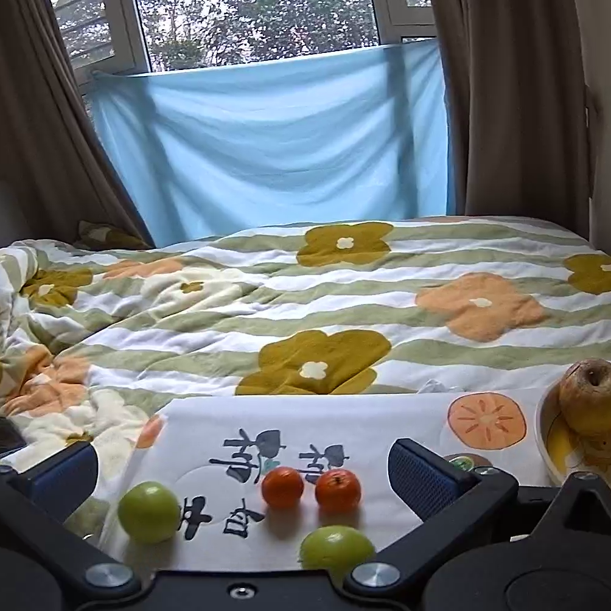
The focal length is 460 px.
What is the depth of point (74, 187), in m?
1.669
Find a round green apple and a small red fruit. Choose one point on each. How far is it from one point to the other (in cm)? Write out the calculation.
Round green apple: at (150, 512), depth ≈ 34.2 cm
Small red fruit: at (339, 490), depth ≈ 34.3 cm
Offset in the image plane ≈ 15.2 cm
Depth offset = 34.3 - 34.2 = 0.1 cm
Distance = √(offset in the image plane² + depth offset²) = √(15.2² + 0.1²) = 15.2 cm
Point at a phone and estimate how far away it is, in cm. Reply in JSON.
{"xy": [0, 437], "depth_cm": 81.7}
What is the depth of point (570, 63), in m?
0.966
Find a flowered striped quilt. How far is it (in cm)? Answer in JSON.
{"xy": [61, 339], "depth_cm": 108.8}
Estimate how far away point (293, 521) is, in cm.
35.7
